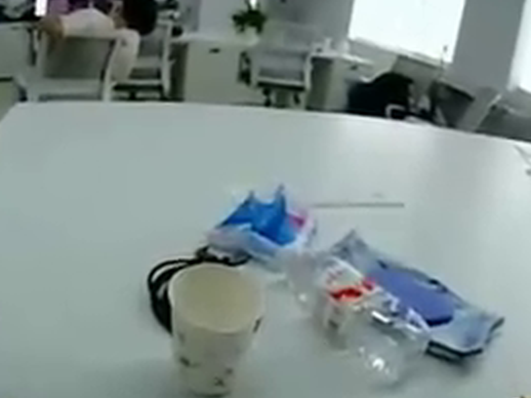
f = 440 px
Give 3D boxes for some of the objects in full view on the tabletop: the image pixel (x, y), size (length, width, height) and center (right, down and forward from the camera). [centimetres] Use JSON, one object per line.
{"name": "white paper cup", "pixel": [218, 310], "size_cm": [6.8, 6.4, 7.9], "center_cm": [-4.0, 10.3, 30.9]}

